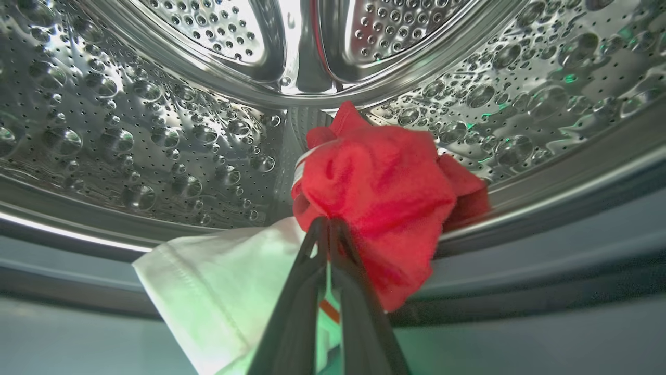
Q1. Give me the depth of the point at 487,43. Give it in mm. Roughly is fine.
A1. ~270mm.

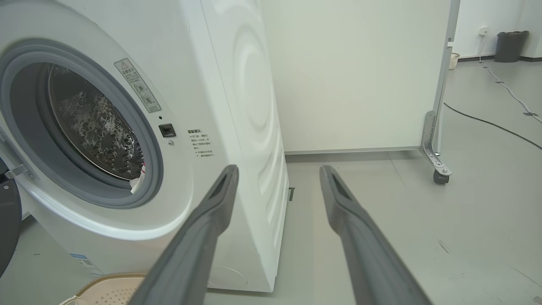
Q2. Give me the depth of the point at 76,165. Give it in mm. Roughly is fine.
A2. ~476mm.

